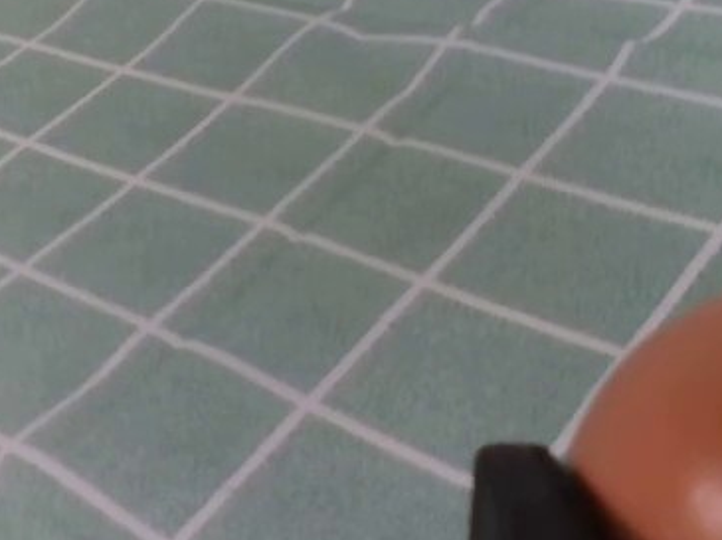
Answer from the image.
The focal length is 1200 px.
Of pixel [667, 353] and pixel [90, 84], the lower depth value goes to pixel [667, 353].
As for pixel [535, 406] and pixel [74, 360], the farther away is pixel [74, 360].
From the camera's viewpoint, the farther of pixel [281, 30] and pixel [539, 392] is pixel [281, 30].
